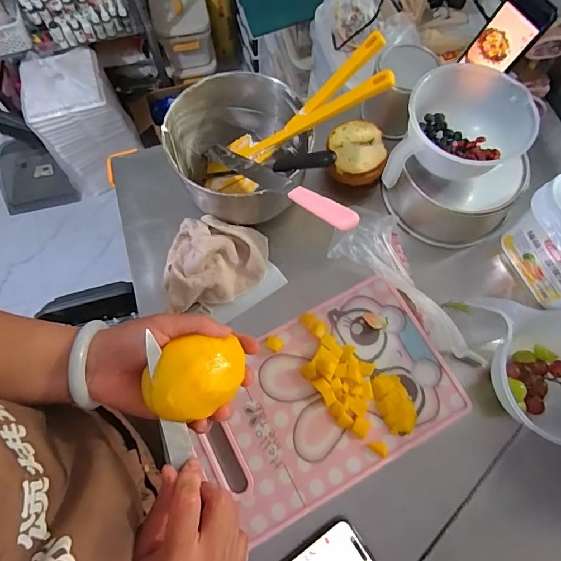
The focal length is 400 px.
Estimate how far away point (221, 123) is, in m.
0.532
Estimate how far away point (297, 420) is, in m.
0.529
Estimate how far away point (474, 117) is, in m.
0.504
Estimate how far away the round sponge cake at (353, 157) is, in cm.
64.1
